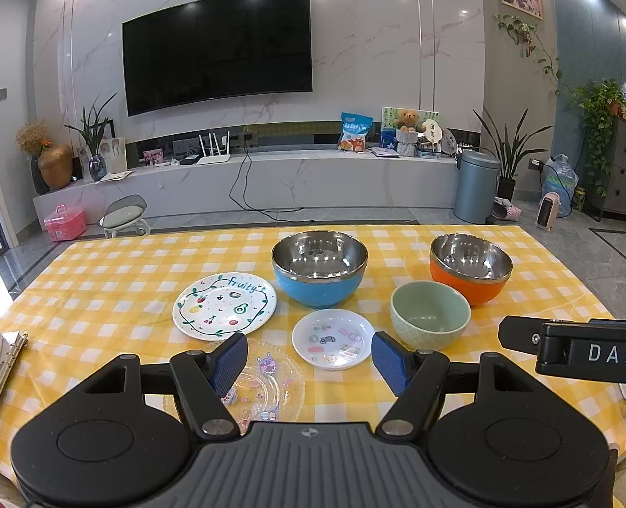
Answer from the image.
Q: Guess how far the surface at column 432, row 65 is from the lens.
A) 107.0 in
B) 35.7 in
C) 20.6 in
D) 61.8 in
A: D)
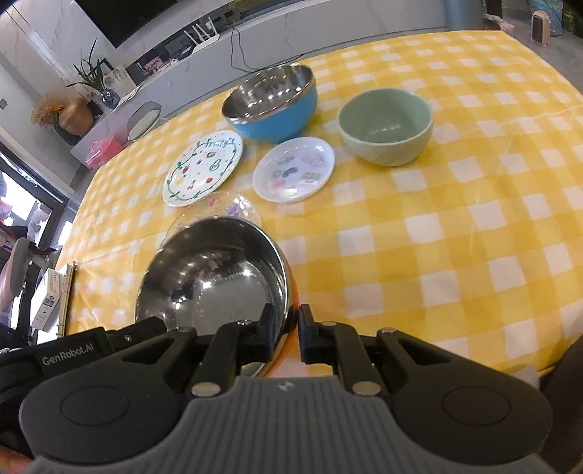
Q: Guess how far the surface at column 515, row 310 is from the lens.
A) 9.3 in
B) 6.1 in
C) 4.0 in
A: B)
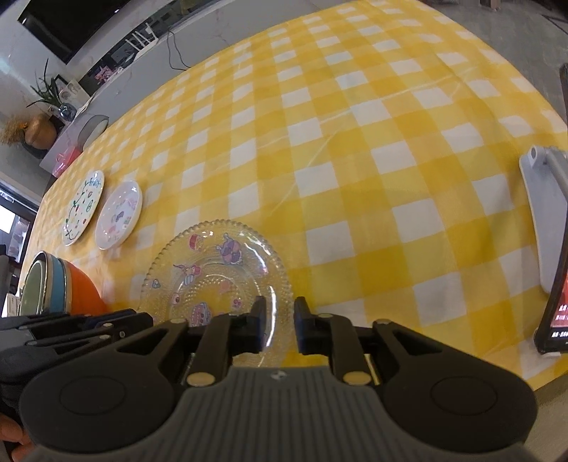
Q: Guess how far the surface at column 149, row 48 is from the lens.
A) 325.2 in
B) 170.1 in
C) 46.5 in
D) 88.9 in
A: C)
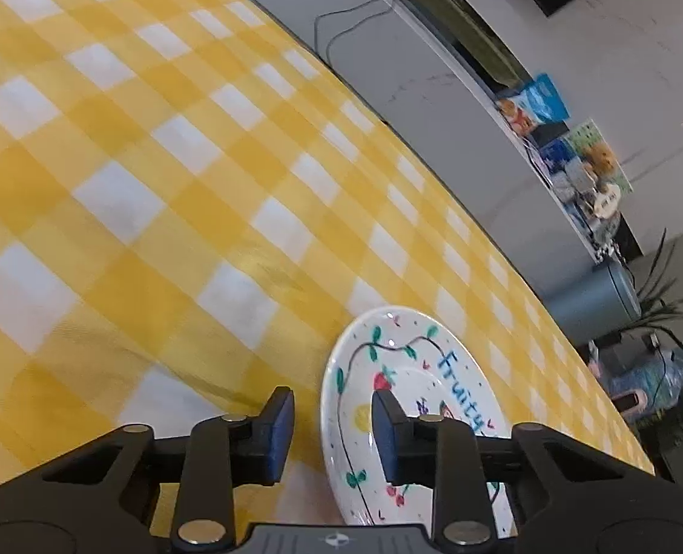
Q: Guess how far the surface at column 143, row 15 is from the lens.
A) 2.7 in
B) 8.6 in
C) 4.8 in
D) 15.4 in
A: B)
